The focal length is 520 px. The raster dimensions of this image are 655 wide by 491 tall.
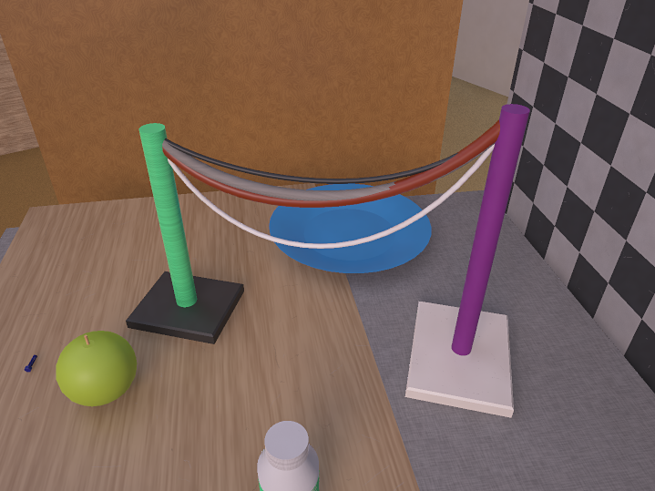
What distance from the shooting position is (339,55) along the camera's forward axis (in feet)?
2.957

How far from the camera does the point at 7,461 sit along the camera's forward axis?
1.461 feet

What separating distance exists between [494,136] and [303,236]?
0.365 metres

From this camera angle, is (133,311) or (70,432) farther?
(133,311)

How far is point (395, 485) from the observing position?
431 millimetres

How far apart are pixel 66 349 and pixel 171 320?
0.384ft

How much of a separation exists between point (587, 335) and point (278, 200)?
372mm

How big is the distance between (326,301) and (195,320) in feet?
0.498

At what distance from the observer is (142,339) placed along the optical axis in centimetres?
56.3

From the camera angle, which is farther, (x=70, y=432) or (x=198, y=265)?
(x=198, y=265)

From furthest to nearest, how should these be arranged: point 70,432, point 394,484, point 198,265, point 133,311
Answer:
point 198,265
point 133,311
point 70,432
point 394,484

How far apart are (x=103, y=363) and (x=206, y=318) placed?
0.424ft

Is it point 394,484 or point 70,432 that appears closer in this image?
point 394,484

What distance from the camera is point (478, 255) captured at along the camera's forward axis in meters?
0.456

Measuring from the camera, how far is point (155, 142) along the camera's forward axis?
0.467 metres

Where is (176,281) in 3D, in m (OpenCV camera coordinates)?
(-0.164, 0.040, 0.562)

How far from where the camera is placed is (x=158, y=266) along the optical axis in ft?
2.187

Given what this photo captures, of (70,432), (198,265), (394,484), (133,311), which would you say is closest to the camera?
(394,484)

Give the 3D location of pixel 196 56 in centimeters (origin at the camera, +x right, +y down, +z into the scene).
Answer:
(-21.9, -31.5, 86.4)

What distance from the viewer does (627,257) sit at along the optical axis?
1.791ft

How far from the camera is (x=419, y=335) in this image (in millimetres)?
550

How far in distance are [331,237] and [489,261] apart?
0.961 feet

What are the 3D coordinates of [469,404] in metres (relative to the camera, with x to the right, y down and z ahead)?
(0.133, 0.149, 0.487)
